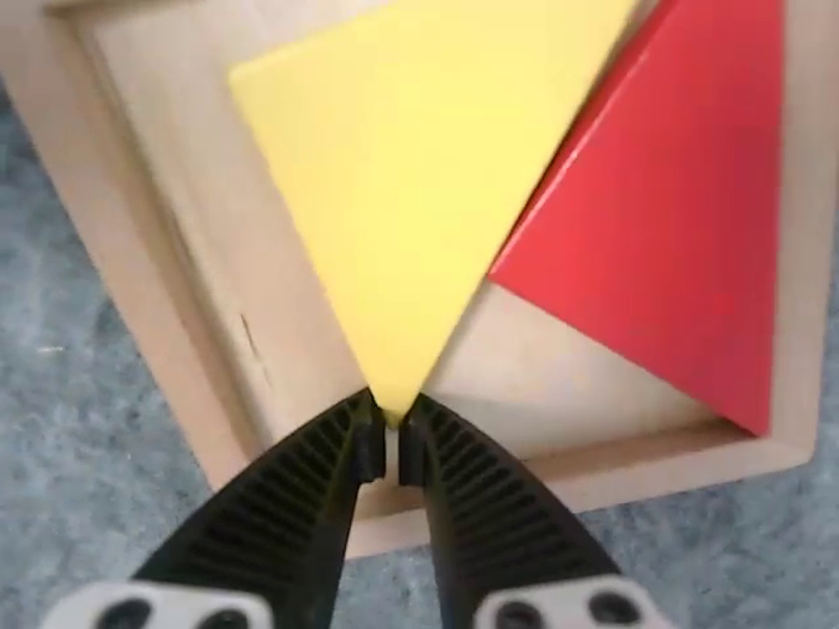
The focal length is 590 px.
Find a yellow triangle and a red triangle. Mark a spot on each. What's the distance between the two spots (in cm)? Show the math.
Yellow triangle: at (420, 172), depth ≈ 10.3 cm
Red triangle: at (669, 236), depth ≈ 11.0 cm
Difference across the image ≈ 4.7 cm
Depth difference = 11.0 - 10.3 = 0.7 cm
Straight-line distance = √(difference across the image² + depth difference²) = √(4.7² + 0.7²) = 4.8 cm
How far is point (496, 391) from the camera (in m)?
0.126
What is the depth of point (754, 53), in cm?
9.8
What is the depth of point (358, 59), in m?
0.096
